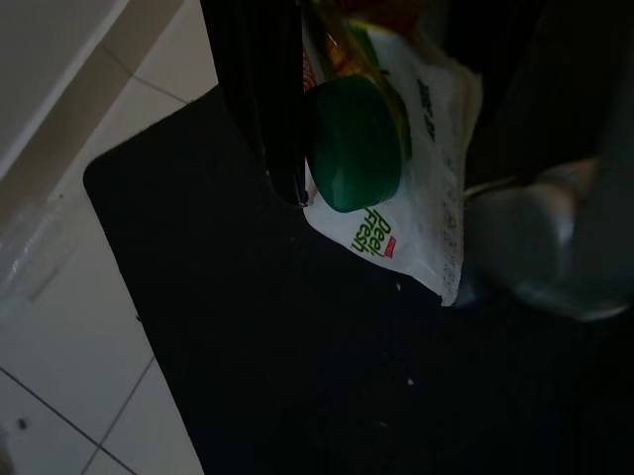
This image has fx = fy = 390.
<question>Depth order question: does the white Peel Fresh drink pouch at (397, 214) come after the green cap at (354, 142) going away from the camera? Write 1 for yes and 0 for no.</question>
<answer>1</answer>
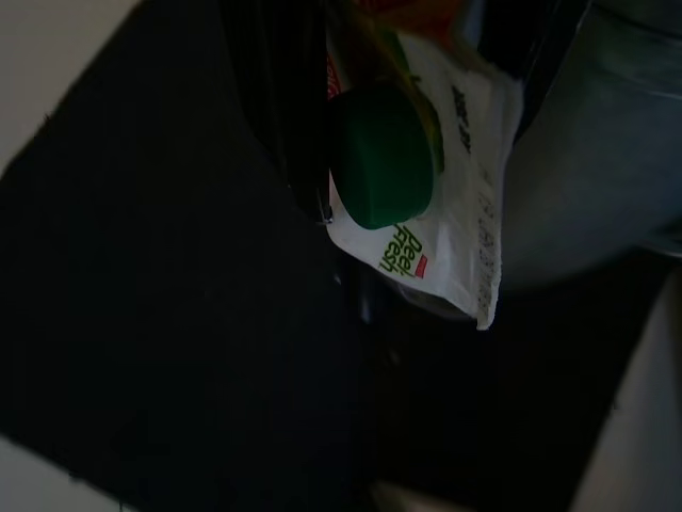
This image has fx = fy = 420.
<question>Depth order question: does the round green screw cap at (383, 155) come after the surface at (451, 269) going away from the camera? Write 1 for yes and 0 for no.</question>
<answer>0</answer>
